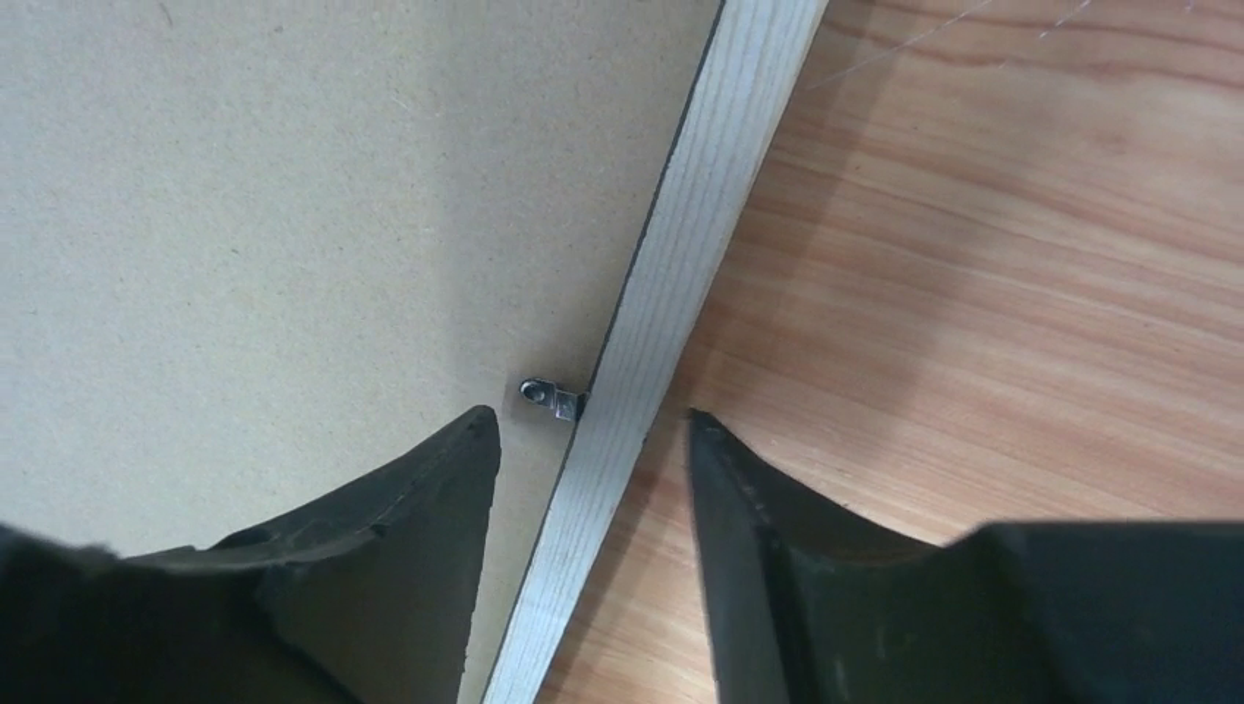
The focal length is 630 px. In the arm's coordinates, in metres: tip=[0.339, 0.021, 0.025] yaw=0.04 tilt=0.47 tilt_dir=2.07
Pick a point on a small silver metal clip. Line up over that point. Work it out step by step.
Small silver metal clip: at (542, 392)
Where the gripper would land: (590, 424)
Error right in the picture ≈ -0.014 m
Error up in the picture ≈ 0.004 m
Picture right, in the arm's axes = (cos(yaw), sin(yaw)) = (cos(0.04), sin(0.04)) = (0.999, 0.040)
Picture up, in the arm's axes = (-sin(yaw), cos(yaw)) = (-0.040, 0.999)
Move = error right · picture right + error up · picture up = -0.014 · (0.999, 0.040) + 0.004 · (-0.040, 0.999) = (-0.014, 0.003) m
Goal = tip + move = (0.339, 0.021) + (-0.014, 0.003) = (0.325, 0.024) m
Distance to move = √((-0.014)² + 0.003²) = 0.014 m
Lined up to begin with (within 0.02 m)? 0.014 < 0.02, so yes
